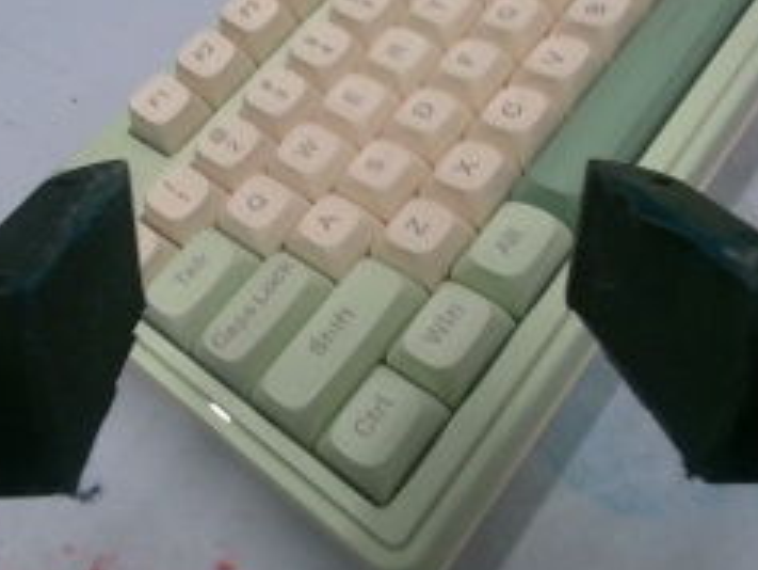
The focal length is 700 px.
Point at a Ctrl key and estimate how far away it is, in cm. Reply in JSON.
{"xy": [391, 417], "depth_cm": 13.3}
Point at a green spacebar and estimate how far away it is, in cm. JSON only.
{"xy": [638, 91], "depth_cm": 15.8}
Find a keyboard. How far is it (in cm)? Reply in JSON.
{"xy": [519, 20], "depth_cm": 17.8}
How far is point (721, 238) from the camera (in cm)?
8.1
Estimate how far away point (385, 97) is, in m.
0.177
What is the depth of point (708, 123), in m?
0.158
